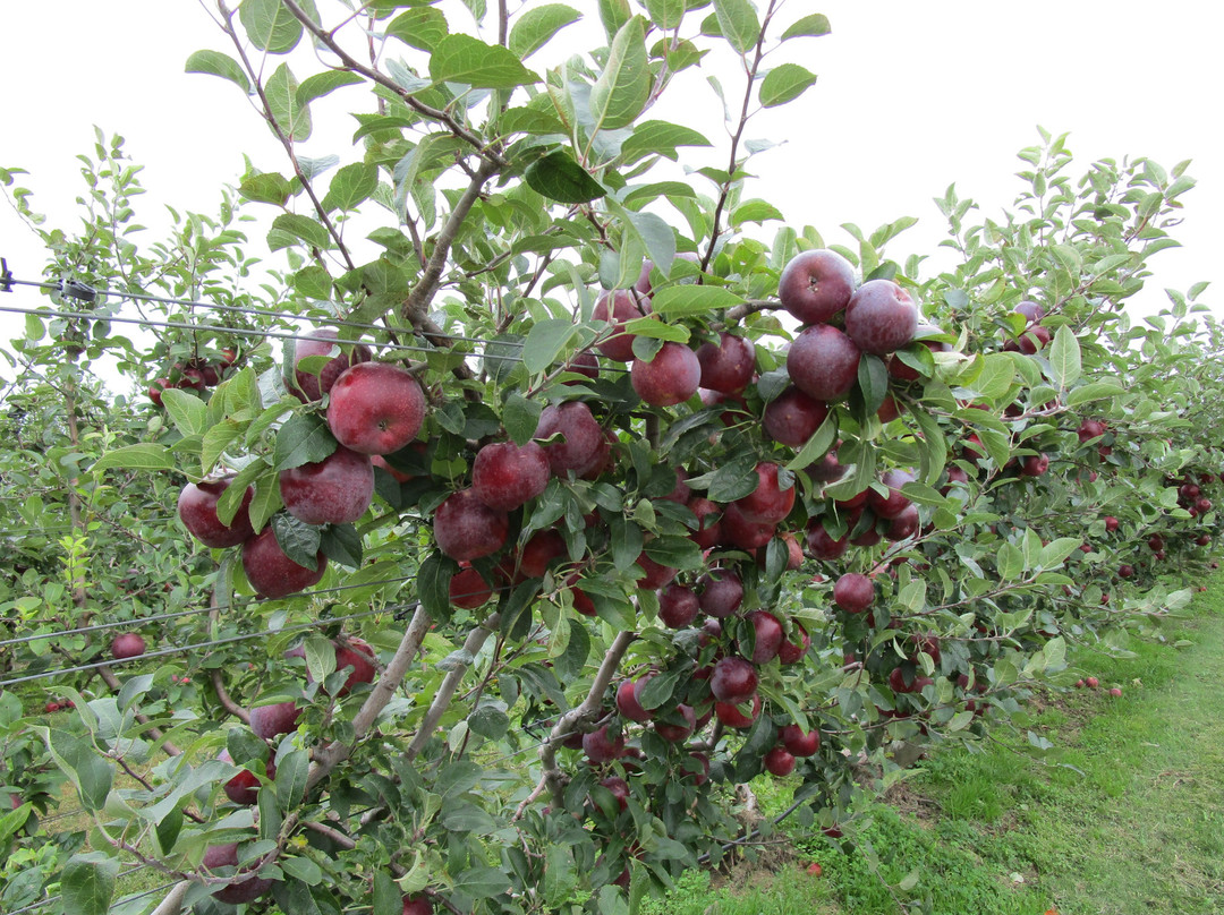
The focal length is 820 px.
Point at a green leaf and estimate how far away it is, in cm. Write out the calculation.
Pixel: (623, 79)
Opposite edges: (610, 128), (639, 16)
Size in pixels = sqrt((639 - 610)^2 + (128 - 16)^2) = 116 px
Real size: about 8.4 cm
Depth = focal length * real size / size in pixels = 820 * 8.4 / 116 = 59.4 cm
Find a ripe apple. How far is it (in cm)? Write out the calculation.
Pixel: (375, 408)
Opposite edges: (326, 415), (424, 401)
Size in pixels = sqrt((424 - 326)^2 + (415 - 401)^2) = 99 px
Real size: about 7.6 cm
Depth = focal length * real size / size in pixels = 820 * 7.6 / 99 = 62.9 cm
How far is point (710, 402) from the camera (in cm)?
82.6
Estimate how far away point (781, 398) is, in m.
0.750
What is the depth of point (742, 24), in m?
0.659
